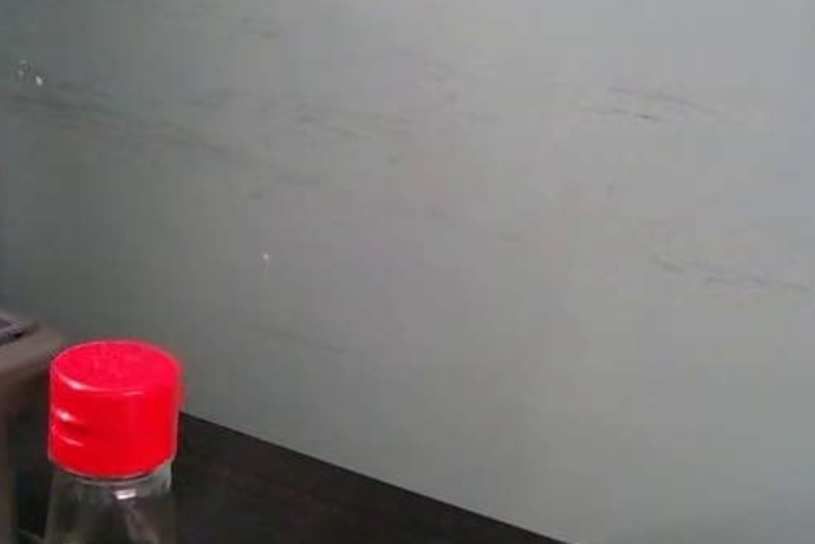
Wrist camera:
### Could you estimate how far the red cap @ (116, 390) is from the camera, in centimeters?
14.0 centimeters

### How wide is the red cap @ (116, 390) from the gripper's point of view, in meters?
0.028 meters

